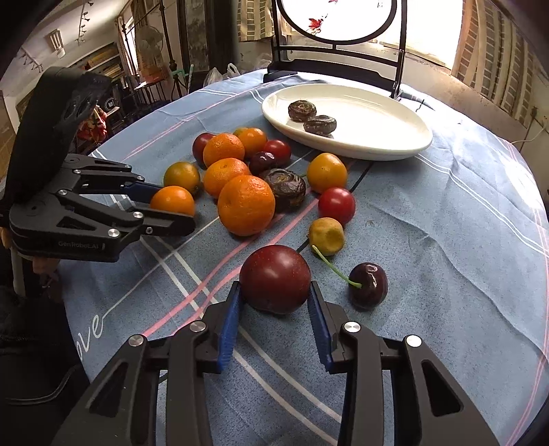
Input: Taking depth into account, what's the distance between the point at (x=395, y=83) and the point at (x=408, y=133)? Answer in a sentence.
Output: Taking depth into account, the point at (x=395, y=83) and the point at (x=408, y=133) are 0.194 metres apart.
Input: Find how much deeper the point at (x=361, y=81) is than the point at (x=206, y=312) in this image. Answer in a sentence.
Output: The range offset of the point at (x=361, y=81) beyond the point at (x=206, y=312) is 0.295 metres.
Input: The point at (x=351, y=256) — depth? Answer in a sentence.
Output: Looking through the camera, the point at (x=351, y=256) is about 0.150 metres away.
